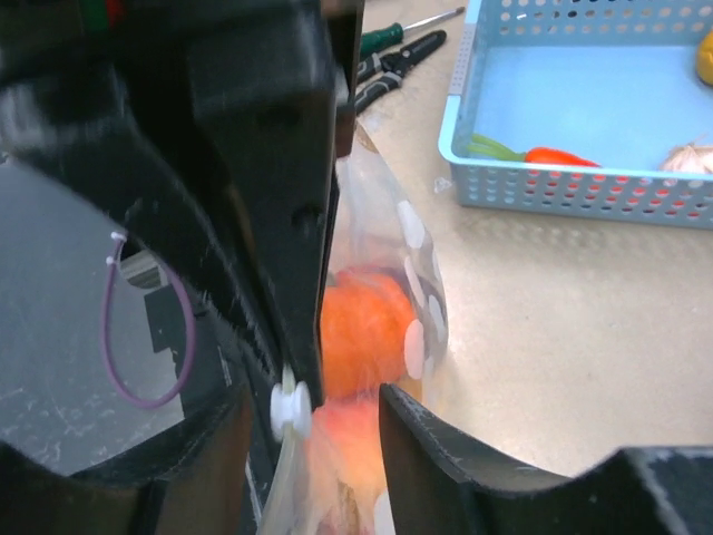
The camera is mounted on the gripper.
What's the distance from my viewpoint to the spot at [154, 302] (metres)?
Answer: 0.477 m
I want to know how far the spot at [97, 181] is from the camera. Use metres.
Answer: 0.082 m
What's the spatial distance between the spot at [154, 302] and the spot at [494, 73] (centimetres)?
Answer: 41.8 cm
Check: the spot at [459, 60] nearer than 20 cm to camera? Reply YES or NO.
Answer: NO
